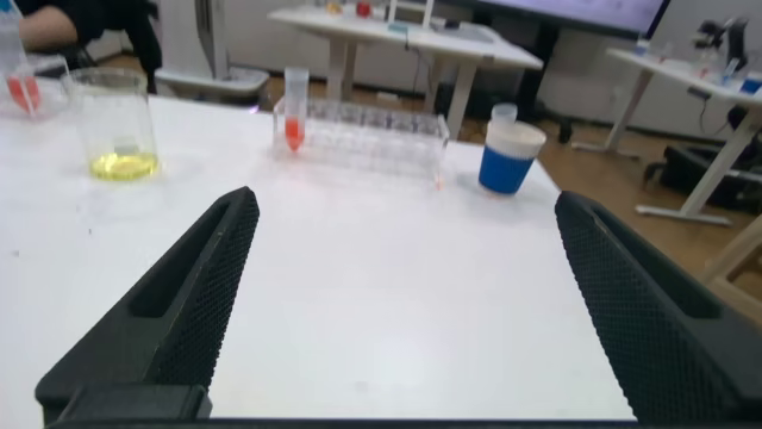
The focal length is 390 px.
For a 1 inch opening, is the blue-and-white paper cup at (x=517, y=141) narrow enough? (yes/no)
no

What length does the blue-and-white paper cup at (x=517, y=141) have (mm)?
99 millimeters

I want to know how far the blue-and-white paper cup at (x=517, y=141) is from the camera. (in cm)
50.0 centimeters

